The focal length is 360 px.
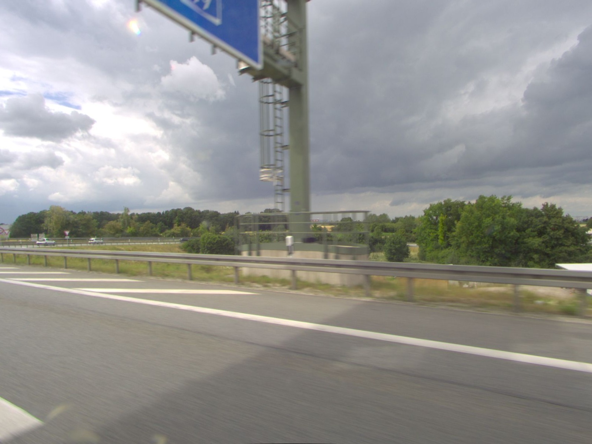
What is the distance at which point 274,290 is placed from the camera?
31.1 ft

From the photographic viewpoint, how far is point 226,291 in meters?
8.99

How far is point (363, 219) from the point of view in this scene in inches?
430

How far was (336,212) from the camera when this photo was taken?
1070 centimetres

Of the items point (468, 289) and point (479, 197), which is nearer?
point (468, 289)

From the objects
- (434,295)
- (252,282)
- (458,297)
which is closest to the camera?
(458,297)

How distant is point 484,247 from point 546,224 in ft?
45.4

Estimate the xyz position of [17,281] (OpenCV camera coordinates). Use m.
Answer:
(-8.44, 1.73, 10.84)

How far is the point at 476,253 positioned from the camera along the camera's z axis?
78115 mm

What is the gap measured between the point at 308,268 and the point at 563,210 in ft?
291

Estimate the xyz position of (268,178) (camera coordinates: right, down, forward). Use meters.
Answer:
(-0.95, -1.43, 12.35)

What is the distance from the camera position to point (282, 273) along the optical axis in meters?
11.6

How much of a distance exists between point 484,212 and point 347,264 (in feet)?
268

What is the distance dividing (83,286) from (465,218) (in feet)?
266

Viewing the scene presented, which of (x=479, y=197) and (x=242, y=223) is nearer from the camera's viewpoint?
(x=242, y=223)

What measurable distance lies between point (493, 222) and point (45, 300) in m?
81.3

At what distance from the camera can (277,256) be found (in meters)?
11.8

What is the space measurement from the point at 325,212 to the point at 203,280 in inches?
169

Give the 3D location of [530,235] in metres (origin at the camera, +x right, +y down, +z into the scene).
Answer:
(49.36, 2.80, 77.39)

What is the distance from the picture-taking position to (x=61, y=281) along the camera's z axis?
10891 mm

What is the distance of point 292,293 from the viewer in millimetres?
8772

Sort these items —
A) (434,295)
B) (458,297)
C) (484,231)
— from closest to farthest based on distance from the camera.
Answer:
(458,297) < (434,295) < (484,231)
